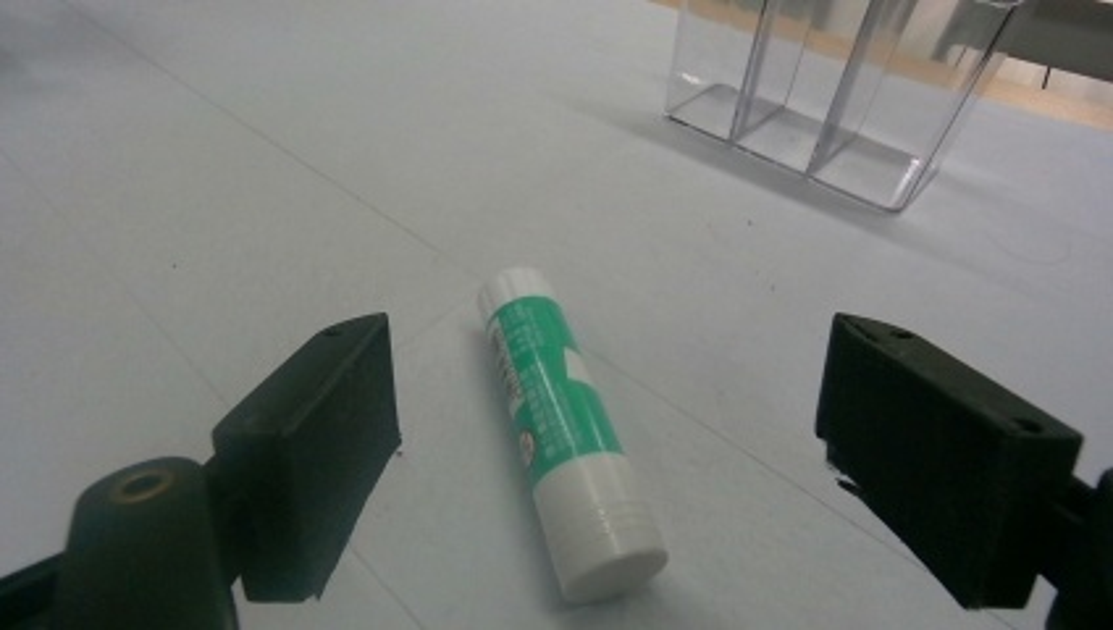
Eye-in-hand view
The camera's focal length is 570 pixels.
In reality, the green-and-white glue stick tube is 23 mm wide.
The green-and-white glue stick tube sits 125 mm from the camera.
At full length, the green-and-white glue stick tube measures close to 99 mm.
